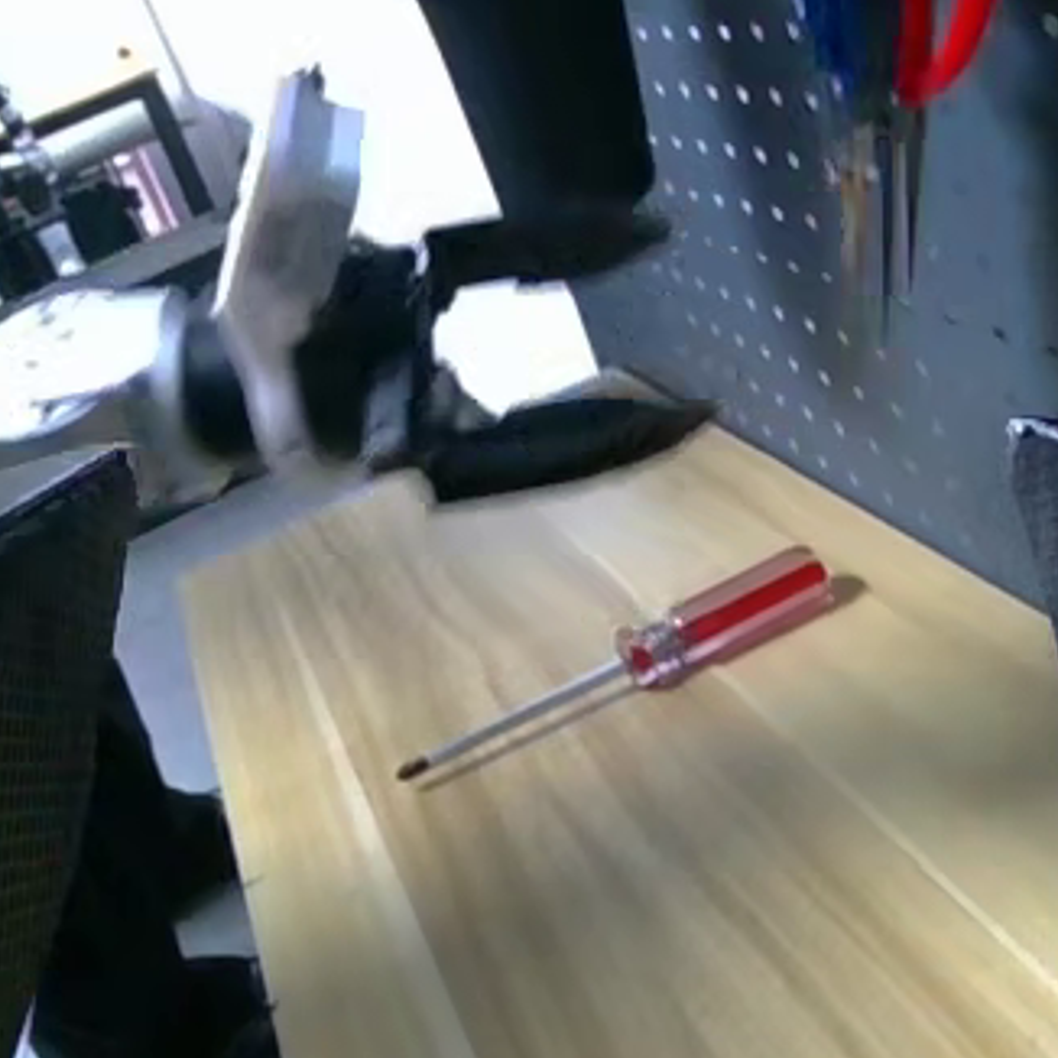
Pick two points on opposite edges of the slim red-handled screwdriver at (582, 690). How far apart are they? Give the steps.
True size ~ 18.0 cm
Opposite edges: (399, 781), (824, 572)
Size in pixels = sqrt((824 - 399)**2 + (781 - 572)**2) = 474 px
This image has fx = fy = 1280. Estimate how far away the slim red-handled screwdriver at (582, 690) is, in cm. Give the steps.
Distance from the camera = focal length * true size / size in pixels = 1280 * 18.0 / 474 = 48.6 cm
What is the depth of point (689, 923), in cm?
36.8
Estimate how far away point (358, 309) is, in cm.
34.4
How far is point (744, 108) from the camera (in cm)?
47.3
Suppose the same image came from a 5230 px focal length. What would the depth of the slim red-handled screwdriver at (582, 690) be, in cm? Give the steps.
Distance from the camera = focal length * true size / size in pixels = 5230 * 18.0 / 474 = 198.6 cm
